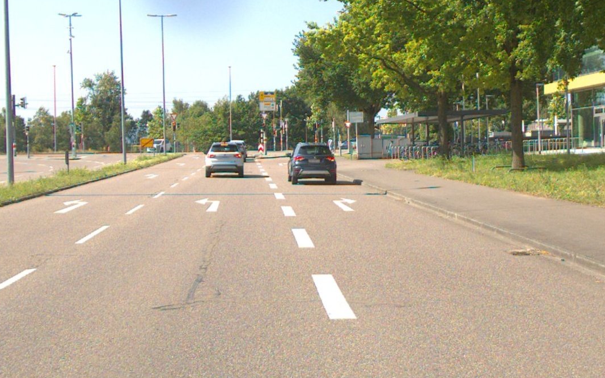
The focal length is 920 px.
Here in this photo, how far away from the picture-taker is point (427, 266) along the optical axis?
11.7 metres

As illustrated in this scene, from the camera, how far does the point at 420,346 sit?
7.02 metres

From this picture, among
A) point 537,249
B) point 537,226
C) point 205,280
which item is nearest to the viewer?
point 205,280

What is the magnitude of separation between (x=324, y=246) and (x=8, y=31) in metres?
17.8

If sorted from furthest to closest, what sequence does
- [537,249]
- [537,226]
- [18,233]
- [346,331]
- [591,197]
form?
1. [591,197]
2. [18,233]
3. [537,226]
4. [537,249]
5. [346,331]

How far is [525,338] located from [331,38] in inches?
1442

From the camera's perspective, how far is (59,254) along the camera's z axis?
1325 centimetres

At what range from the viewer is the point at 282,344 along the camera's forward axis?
23.6 feet

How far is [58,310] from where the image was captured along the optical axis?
884 centimetres

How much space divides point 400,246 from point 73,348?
754 centimetres

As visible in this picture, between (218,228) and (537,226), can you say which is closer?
(537,226)

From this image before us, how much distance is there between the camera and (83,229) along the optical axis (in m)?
17.3

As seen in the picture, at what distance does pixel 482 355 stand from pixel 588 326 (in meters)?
1.52

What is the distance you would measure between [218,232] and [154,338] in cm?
922

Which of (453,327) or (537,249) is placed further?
(537,249)

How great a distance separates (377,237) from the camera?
1528cm

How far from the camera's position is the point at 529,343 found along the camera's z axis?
7.16 metres

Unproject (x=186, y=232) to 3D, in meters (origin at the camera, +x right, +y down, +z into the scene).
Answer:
(-2.06, 0.72, 16.50)

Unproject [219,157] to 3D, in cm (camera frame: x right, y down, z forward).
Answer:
(-366, -131, 4060)

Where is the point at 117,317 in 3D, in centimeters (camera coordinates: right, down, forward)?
(-165, 109, 837)

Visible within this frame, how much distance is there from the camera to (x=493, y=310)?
8.55 metres

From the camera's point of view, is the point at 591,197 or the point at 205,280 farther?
the point at 591,197

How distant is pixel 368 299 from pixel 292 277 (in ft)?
6.02
